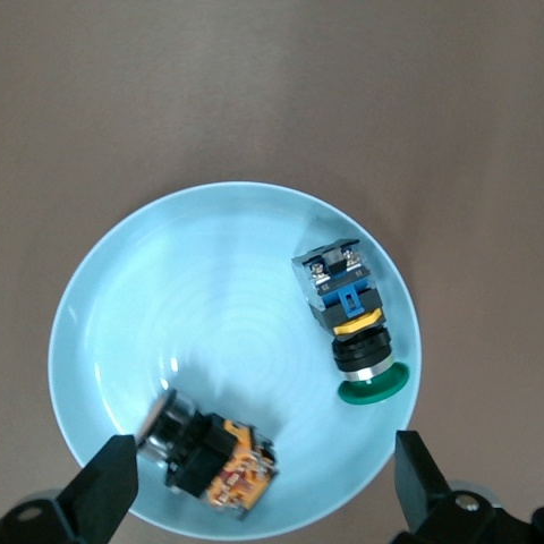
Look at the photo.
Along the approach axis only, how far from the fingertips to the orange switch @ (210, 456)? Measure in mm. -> Along the gripper's pointing direction, the orange switch @ (210, 456) lies ahead of the fingertips by 46 millimeters.
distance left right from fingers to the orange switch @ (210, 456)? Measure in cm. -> The left/right displacement of the orange switch @ (210, 456) relative to the tool tip is 3.1 centimeters left.
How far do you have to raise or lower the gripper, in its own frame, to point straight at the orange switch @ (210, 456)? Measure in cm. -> In the gripper's own frame, the vertical correction needed to align with the orange switch @ (210, 456) is 2.9 centimeters down.
